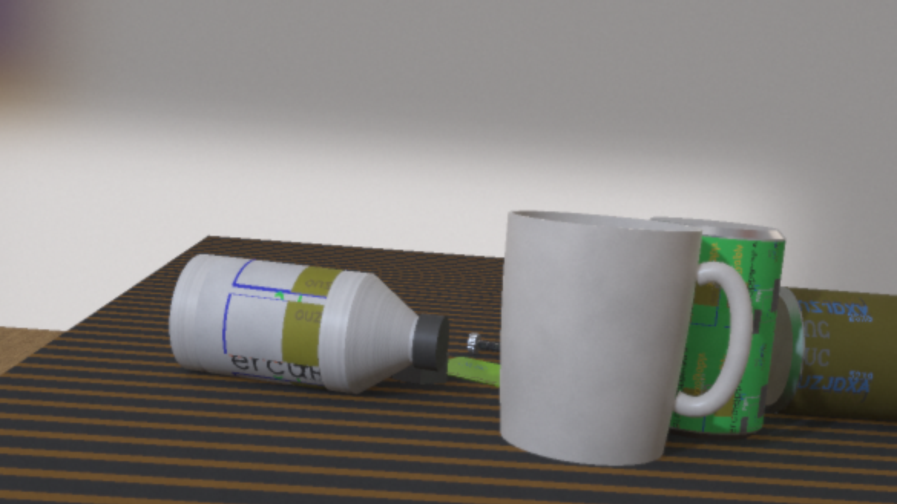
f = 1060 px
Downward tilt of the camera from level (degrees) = 6
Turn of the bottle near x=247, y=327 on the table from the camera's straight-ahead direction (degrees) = 77
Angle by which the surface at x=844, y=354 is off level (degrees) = 80
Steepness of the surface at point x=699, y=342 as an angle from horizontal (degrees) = 90
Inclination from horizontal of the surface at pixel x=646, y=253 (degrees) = 89
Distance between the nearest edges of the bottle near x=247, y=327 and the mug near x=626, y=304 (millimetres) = 39
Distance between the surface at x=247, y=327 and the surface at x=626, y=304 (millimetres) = 206
